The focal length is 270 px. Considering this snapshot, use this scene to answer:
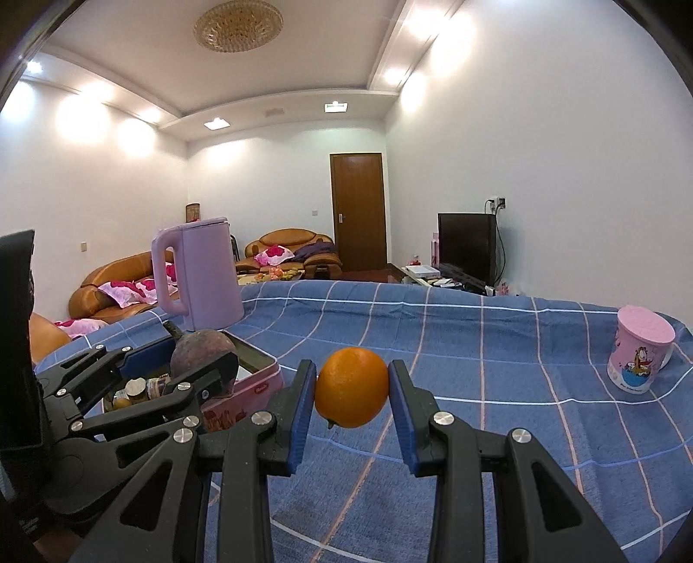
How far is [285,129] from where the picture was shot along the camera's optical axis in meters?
3.830

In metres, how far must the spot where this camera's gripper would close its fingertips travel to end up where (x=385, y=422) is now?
0.137

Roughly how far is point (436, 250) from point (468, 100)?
139.3cm

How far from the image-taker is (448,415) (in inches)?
2.98

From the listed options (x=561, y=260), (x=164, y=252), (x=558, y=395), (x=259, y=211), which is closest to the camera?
(x=558, y=395)

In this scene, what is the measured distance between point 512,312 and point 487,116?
1707 mm

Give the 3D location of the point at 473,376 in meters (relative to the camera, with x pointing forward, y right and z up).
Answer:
(0.287, 0.149, -0.094)

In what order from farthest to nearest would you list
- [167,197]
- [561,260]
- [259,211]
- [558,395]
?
[259,211]
[167,197]
[561,260]
[558,395]

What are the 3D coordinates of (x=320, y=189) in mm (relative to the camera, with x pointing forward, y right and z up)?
(4187, -483, 1811)

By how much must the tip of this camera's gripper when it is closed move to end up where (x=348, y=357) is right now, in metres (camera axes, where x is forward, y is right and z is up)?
(-0.013, -0.002, 0.010)

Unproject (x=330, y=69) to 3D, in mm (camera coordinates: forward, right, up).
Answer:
(2385, -235, 2835)

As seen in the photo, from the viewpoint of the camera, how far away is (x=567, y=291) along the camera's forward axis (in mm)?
959

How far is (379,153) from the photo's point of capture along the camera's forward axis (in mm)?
4124

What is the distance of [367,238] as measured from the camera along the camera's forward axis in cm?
449.9

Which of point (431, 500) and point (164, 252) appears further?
point (164, 252)

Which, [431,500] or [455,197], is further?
[455,197]

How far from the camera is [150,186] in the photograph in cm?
278.5

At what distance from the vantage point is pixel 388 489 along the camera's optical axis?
0.520 feet

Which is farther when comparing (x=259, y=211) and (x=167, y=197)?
(x=259, y=211)

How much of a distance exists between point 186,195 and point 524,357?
5053mm

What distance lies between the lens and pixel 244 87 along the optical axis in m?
2.514

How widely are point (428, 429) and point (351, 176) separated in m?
4.620

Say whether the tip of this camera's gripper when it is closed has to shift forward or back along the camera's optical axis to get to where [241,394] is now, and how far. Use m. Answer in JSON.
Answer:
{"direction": "forward", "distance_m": 0.098}

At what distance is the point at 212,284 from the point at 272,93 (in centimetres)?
379.6

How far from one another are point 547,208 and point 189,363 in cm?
149.7

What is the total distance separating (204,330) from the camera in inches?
6.16

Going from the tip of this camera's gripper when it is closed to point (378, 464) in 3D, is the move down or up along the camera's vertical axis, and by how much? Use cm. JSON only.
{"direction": "down", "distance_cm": 9.8}
